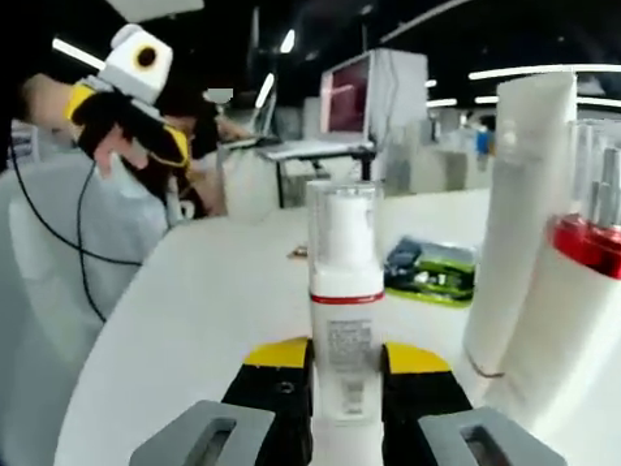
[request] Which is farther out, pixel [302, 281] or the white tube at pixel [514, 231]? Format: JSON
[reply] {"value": "pixel [302, 281]"}
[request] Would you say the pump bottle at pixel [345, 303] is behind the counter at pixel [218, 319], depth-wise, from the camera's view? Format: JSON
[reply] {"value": false}
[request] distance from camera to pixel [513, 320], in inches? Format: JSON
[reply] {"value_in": 3.8}
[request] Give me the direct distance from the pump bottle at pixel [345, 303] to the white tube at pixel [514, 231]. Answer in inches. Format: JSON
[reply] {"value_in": 3.1}
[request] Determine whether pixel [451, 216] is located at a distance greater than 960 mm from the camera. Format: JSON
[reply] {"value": false}
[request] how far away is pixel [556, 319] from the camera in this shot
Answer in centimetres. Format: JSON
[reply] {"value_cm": 6.6}
